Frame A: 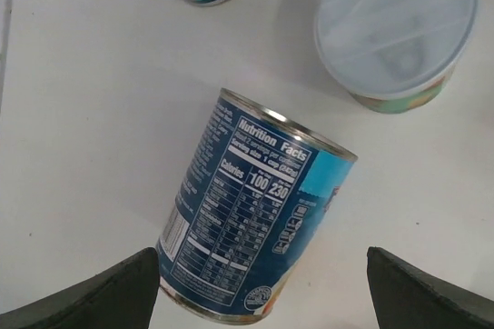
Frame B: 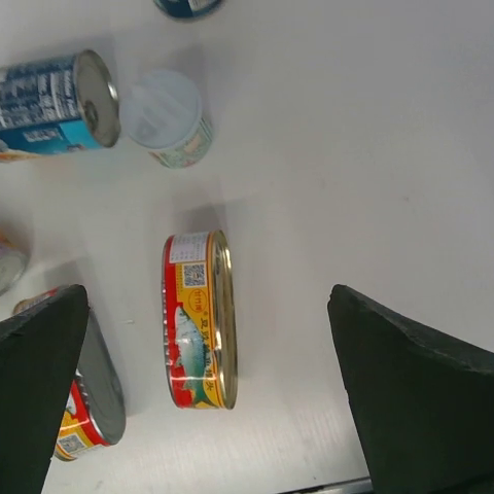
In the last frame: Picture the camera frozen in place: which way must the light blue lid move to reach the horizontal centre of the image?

Right

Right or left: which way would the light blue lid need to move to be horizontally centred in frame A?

Left

